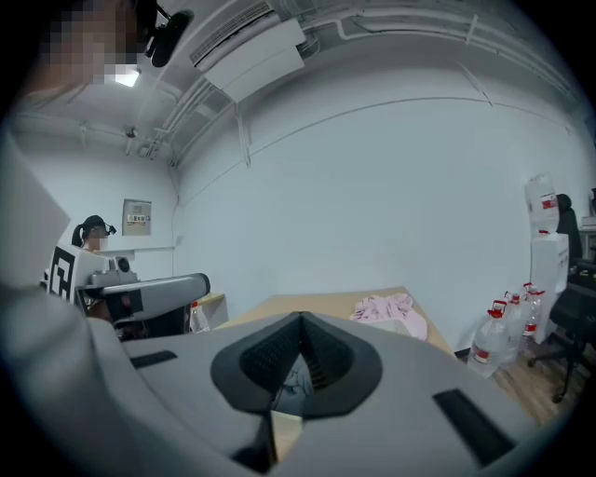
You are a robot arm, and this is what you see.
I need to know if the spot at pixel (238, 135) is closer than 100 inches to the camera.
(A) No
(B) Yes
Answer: (B)
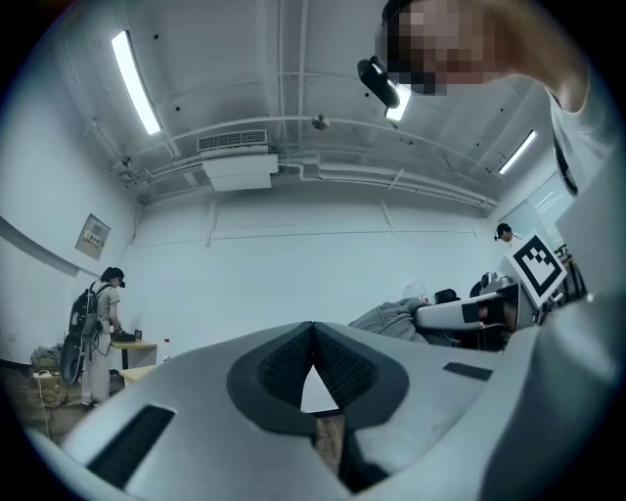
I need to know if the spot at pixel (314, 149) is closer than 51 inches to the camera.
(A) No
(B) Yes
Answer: (A)
